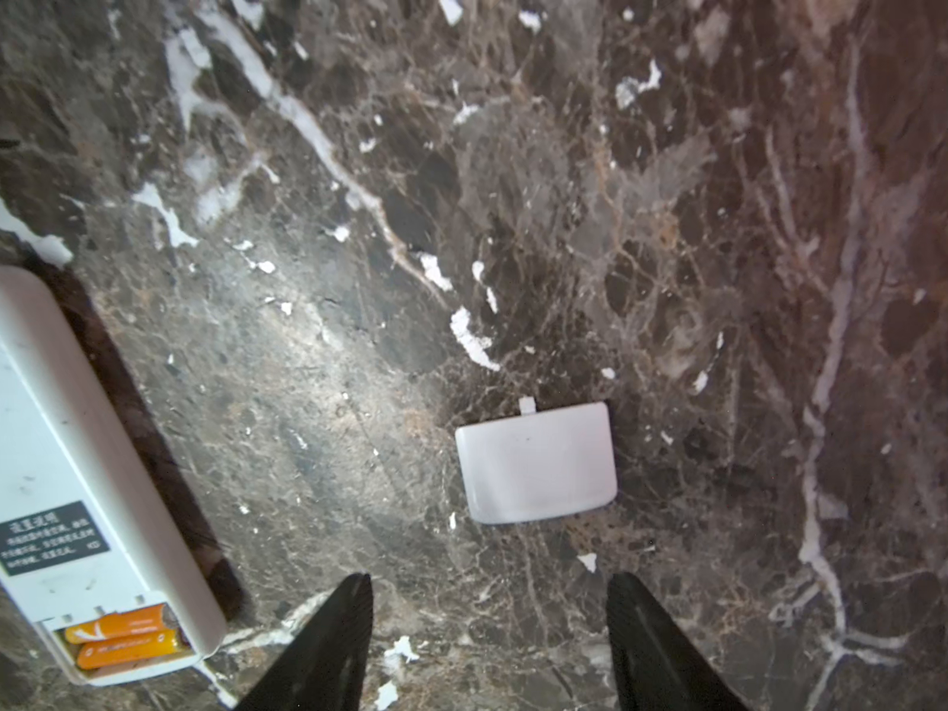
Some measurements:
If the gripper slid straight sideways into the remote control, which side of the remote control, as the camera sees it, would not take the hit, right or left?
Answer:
left
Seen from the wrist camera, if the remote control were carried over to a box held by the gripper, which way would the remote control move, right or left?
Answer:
right
